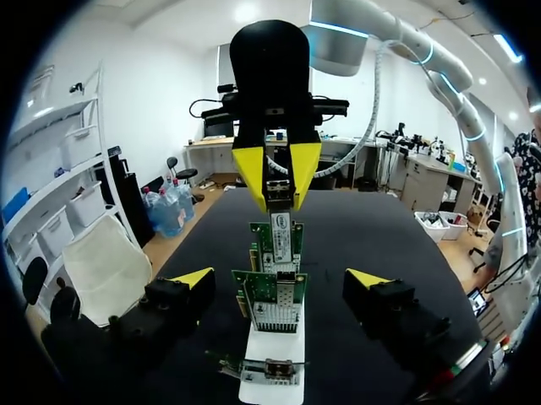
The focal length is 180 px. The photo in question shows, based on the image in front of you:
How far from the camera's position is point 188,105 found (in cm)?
229.6

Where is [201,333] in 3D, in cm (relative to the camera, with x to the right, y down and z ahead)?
(-11.8, 19.6, 20.2)

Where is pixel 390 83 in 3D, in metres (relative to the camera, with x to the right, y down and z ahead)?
(1.899, -2.076, 2.016)

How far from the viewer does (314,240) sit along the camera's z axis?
40.9cm

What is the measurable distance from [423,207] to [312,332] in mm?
1994

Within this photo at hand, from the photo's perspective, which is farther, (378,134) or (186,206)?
(378,134)

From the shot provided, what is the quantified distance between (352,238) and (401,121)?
10.010 ft

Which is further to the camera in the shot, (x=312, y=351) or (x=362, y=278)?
(x=312, y=351)

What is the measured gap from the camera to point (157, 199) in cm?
149.2

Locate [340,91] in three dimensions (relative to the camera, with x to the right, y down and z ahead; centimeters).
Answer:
(100.2, -187.5, 233.4)

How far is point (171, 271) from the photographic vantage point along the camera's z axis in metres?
0.31

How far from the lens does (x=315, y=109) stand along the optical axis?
0.515ft

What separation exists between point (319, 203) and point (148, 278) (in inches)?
34.86

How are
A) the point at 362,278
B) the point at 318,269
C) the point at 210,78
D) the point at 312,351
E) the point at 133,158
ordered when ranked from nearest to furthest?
1. the point at 362,278
2. the point at 312,351
3. the point at 318,269
4. the point at 133,158
5. the point at 210,78

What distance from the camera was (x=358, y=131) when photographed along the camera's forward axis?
8.358 ft

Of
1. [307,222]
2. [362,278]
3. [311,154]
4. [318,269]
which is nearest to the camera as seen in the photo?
[362,278]

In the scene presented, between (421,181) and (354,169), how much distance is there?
1.17 meters

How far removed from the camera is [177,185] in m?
1.71

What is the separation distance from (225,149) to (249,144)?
3.23 m

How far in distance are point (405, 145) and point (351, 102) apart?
127.8cm

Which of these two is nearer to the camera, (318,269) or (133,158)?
(318,269)

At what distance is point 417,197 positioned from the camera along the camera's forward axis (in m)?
1.48

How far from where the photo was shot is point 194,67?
2.13 meters
